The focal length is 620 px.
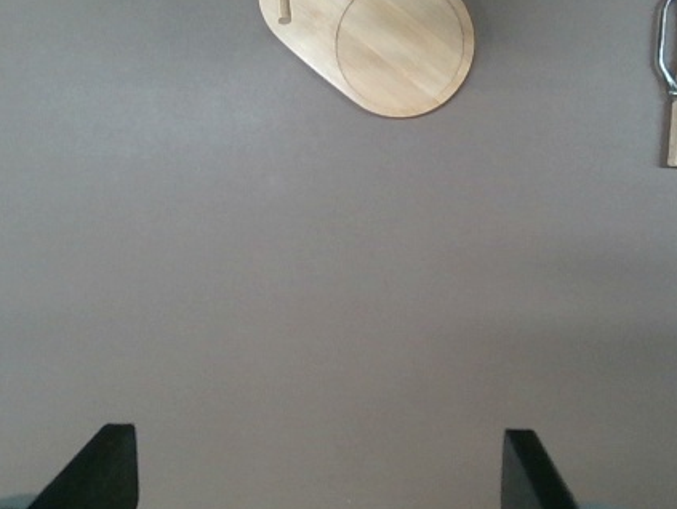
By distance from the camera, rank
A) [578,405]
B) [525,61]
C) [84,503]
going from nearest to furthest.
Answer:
[84,503] → [525,61] → [578,405]

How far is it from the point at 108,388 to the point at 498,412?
39.7 cm

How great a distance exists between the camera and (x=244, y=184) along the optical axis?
60.9 cm

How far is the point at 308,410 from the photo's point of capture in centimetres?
63.3

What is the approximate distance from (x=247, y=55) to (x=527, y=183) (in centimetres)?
29.5

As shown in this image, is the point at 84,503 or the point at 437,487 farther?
the point at 437,487

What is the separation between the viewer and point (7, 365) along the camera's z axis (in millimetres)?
655

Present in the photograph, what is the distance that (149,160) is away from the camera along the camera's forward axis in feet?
2.014

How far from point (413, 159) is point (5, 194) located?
16.16 inches

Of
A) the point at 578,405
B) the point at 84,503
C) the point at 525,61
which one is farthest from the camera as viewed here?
the point at 578,405

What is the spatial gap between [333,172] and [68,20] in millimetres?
299

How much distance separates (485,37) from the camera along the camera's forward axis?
1.871ft

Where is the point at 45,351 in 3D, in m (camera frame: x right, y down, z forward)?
(-0.300, 0.099, 0.649)

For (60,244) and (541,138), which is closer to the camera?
(541,138)

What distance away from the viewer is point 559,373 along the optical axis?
606mm

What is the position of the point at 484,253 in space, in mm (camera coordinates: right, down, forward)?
(141, -1, 597)

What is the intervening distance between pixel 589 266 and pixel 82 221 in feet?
1.646

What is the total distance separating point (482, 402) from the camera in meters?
0.617

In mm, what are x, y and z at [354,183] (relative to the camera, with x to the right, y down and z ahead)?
(16, -69, 599)

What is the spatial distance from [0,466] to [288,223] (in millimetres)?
403

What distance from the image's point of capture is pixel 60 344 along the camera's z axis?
0.647 metres

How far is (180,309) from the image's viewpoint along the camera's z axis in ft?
2.071
